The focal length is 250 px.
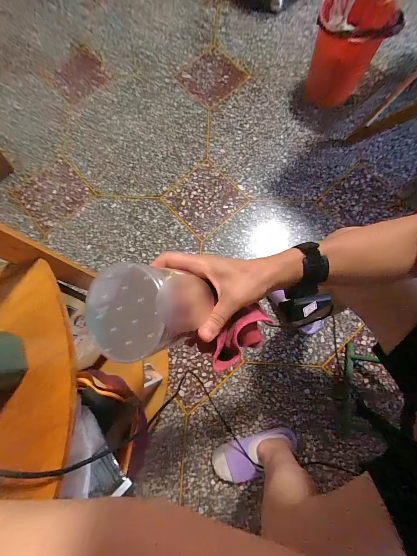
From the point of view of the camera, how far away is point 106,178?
1051 millimetres

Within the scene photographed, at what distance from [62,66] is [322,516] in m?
1.71

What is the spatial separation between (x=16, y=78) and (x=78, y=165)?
1.737ft

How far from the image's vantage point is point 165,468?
766 millimetres

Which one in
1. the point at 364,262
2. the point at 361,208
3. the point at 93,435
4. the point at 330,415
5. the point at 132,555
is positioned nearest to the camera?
the point at 132,555

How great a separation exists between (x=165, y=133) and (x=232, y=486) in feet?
4.28

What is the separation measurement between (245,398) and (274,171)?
84.9 cm

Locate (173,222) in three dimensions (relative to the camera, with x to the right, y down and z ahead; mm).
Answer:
(-133, -214, 981)

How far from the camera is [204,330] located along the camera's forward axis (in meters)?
0.26

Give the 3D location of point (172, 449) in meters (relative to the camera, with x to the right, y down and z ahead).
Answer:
(-0.115, 0.548, 0.777)

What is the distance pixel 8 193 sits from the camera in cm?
105.4

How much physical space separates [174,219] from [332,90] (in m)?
0.77

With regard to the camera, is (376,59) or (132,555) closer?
(132,555)

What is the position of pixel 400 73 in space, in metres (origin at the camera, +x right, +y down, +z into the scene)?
(0.827, -0.881, 1.086)

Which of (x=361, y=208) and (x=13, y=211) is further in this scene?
(x=13, y=211)

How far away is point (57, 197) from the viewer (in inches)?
41.11

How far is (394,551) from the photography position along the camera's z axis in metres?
0.31

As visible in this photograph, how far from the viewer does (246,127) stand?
1.06 meters

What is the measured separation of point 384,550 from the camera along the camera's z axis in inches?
12.28

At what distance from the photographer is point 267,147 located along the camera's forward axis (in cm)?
102.4

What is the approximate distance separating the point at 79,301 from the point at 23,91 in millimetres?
1283

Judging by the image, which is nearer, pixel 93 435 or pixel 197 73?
pixel 93 435

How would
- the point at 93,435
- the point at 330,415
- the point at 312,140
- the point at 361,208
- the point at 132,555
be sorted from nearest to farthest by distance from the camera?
the point at 132,555, the point at 93,435, the point at 330,415, the point at 361,208, the point at 312,140
